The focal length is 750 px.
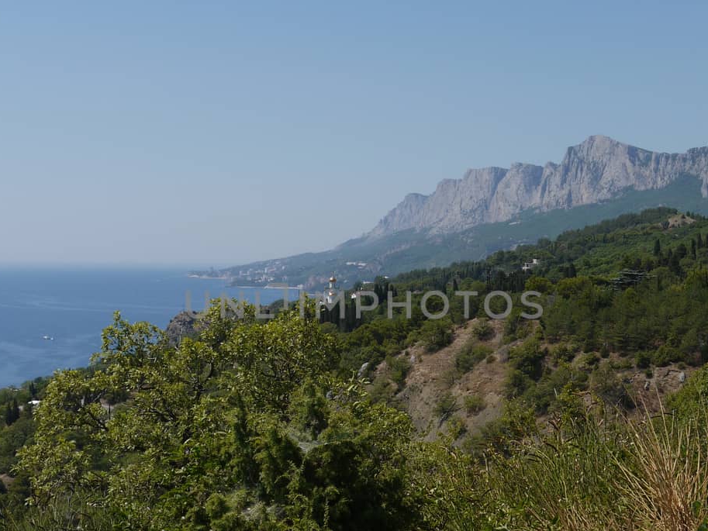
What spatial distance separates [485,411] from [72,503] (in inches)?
1535

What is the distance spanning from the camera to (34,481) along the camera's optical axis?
13.2m

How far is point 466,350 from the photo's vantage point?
53.3 m

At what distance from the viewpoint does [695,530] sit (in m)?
3.68

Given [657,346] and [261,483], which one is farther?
[657,346]

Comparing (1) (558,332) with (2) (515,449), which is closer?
(2) (515,449)

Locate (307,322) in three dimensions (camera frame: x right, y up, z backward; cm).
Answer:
(-88, -110, -1419)

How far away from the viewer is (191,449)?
21.9 feet

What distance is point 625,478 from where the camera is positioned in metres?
4.75

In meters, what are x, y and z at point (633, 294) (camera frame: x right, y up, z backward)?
(21.00, -2.26, -55.81)

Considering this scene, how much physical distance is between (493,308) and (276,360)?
54.5 metres

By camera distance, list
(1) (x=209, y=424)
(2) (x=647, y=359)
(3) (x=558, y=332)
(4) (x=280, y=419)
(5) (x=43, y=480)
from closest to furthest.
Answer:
(4) (x=280, y=419)
(1) (x=209, y=424)
(5) (x=43, y=480)
(2) (x=647, y=359)
(3) (x=558, y=332)

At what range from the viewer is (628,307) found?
52.3 metres

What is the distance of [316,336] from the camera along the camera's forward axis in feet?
46.6

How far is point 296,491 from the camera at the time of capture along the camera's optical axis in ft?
17.0

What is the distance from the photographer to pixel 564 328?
5294 centimetres

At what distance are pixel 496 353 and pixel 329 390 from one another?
144 feet

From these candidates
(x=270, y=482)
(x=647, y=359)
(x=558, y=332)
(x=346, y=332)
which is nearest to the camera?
(x=270, y=482)

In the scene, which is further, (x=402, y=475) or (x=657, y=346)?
(x=657, y=346)

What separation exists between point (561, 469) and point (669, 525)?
132cm

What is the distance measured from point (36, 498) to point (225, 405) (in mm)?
4955

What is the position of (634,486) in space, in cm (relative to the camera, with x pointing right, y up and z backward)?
(164, -130, -430)

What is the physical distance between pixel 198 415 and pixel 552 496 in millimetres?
6674
